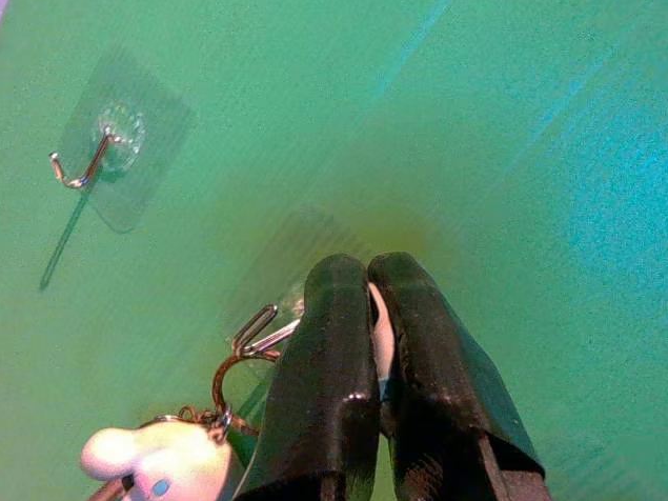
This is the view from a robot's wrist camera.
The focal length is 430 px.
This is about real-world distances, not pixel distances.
> Next, the distance between the point at [347, 374] and the point at [651, 308].
About 0.077 m.
> Next, the distance between the point at [366, 344] and the point at [197, 301].
About 0.092 m.
> Next, the distance between the point at [551, 280] and the point at [288, 95].
About 0.089 m.
> What depth would a depth sensor at the camera report for the point at [347, 374]?
The point at [347, 374] sits about 0.061 m away.
> Depth to the point at [366, 344], please.
Roughly 0.067 m from the viewpoint.
> At what distance from the camera does the point at [651, 308] appear?
It's about 0.095 m away.
> What's the depth of the point at [197, 301] in this frame?
The point at [197, 301] sits about 0.144 m away.
> Depth check: which is nearer the camera, the point at [288, 95] or the point at [100, 248]?
The point at [288, 95], it seems.
